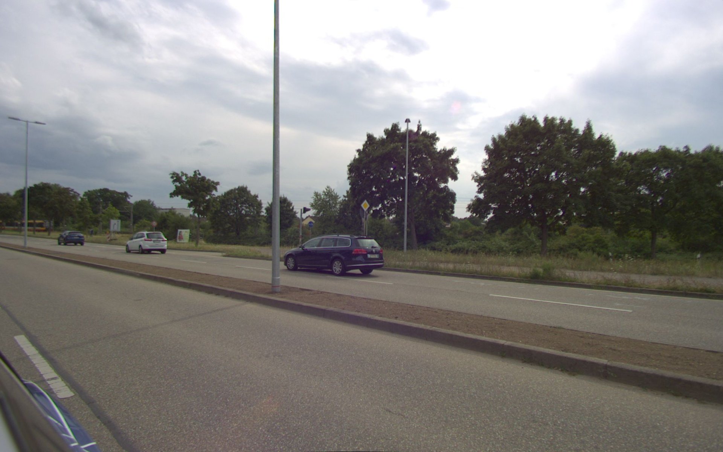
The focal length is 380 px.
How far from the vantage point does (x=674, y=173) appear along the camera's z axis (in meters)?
31.4

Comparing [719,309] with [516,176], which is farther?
[516,176]

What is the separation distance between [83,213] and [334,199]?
1659 inches

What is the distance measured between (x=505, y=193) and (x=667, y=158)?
552 inches

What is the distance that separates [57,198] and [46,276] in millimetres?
72422

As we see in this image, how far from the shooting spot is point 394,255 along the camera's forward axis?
1295cm

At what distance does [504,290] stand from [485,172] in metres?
28.9

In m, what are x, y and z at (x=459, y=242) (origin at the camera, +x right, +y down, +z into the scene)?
(18.93, 3.19, 68.62)

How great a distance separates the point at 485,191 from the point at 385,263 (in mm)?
23259

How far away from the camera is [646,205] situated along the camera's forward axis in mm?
31476

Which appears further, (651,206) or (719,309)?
(651,206)

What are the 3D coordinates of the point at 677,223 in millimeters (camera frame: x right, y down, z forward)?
(29590, -120, 34552)

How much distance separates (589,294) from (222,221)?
6961 cm

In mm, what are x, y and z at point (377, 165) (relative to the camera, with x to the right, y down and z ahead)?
(1716, -4500, 29578)

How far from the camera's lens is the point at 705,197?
102 feet

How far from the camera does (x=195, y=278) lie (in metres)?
9.57

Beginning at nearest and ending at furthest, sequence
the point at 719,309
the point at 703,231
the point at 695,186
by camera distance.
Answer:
the point at 719,309, the point at 695,186, the point at 703,231

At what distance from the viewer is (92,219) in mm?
62288

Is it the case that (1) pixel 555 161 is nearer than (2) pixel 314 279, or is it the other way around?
(2) pixel 314 279

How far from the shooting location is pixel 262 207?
7766 centimetres

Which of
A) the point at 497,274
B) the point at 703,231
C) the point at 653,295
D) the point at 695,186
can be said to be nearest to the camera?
the point at 653,295

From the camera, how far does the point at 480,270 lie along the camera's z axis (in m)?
14.3

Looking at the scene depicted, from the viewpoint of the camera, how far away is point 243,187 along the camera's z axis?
76829 mm
